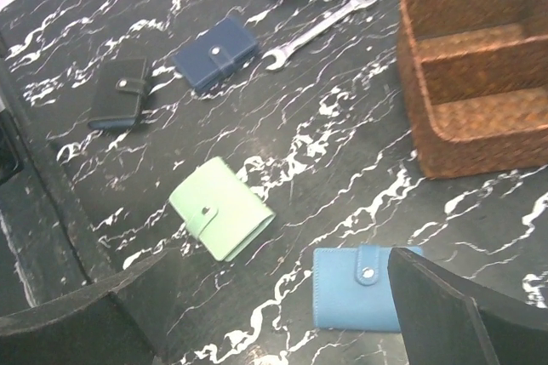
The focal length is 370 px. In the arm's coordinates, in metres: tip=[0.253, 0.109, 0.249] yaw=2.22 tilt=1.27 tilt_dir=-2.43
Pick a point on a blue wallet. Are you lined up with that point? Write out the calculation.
Blue wallet: at (352, 288)
Spot straight below the gripper: (326, 314)
Offset right in the picture ≈ 0.026 m
Offset up in the picture ≈ 0.023 m
Picture right, in the arm's axes = (cos(yaw), sin(yaw)) = (cos(2.22), sin(2.22)) = (-0.605, 0.797)
Picture up, in the arm's axes = (-sin(yaw), cos(yaw)) = (-0.797, -0.605)
Move = offset right * picture right + offset up * picture up = 0.026 * (-0.605, 0.797) + 0.023 * (-0.797, -0.605) = (-0.034, 0.007) m
Target = tip + move = (0.253, 0.109) + (-0.034, 0.007) = (0.219, 0.116) m
Length of the move = sqrt((-0.034)^2 + 0.007^2) = 0.035 m
Lined up (within 0.02 m)? 0.035 >= 0.02, so no
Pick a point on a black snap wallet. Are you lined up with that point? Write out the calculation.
Black snap wallet: at (122, 93)
Spot straight below the gripper: (326, 314)
Offset right in the picture ≈ -0.263 m
Offset up in the picture ≈ 0.296 m
Picture right, in the arm's axes = (cos(yaw), sin(yaw)) = (cos(2.22), sin(2.22)) = (-0.605, 0.797)
Picture up, in the arm's axes = (-sin(yaw), cos(yaw)) = (-0.797, -0.605)
Move = offset right * picture right + offset up * picture up = -0.263 * (-0.605, 0.797) + 0.296 * (-0.797, -0.605) = (-0.077, -0.389) m
Target = tip + move = (0.253, 0.109) + (-0.077, -0.389) = (0.176, -0.280) m
Length of the move = sqrt((-0.077)^2 + (-0.389)^2) = 0.397 m
Lined up (within 0.02 m)? 0.397 >= 0.02, so no
